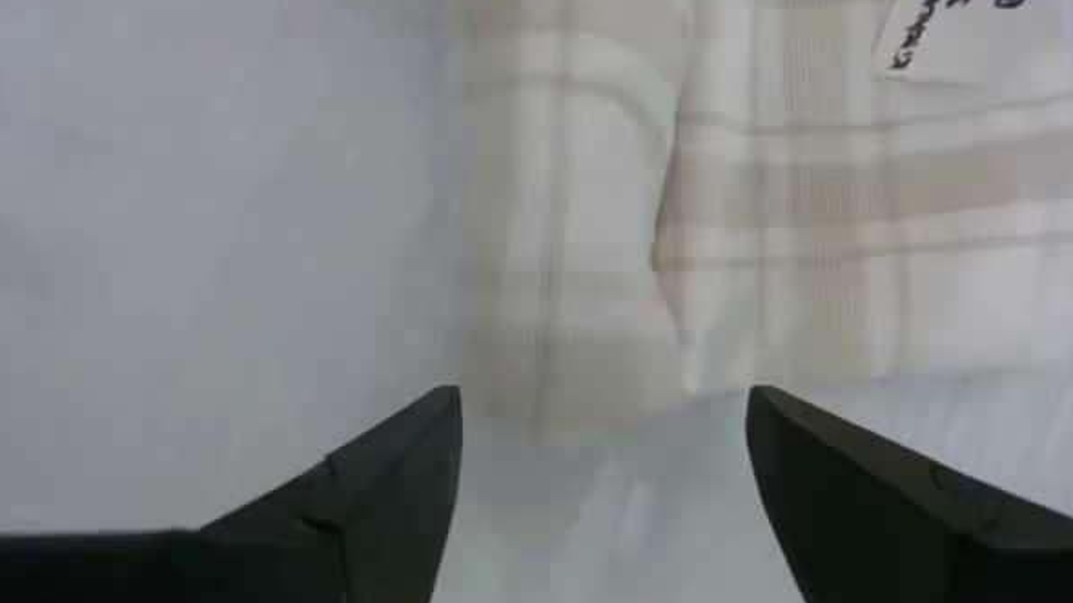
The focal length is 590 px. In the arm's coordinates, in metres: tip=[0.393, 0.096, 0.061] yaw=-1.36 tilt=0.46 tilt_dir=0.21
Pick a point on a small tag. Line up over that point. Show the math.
Small tag: pixel (970, 26)
Spot straight below the gripper: (593, 399)
Offset right in the image: about 0.110 m
Offset up in the image: about 0.108 m
Image right, in the arm's axes = (cos(yaw), sin(yaw)) = (cos(-1.36), sin(-1.36)) = (0.209, -0.978)
Image up, in the arm's axes = (-sin(yaw), cos(yaw)) = (0.978, 0.209)
Move = offset right * image right + offset up * image up = 0.110 * (0.209, -0.978) + 0.108 * (0.978, 0.209) = (0.129, -0.085) m
New position = tip + move = (0.393, 0.096) + (0.129, -0.085) = (0.522, 0.011) m
Length of the move = sqrt(0.129^2 + (-0.085)^2) = 0.154 m
Already lined up (within 0.02 m)? 0.154 >= 0.02, so no
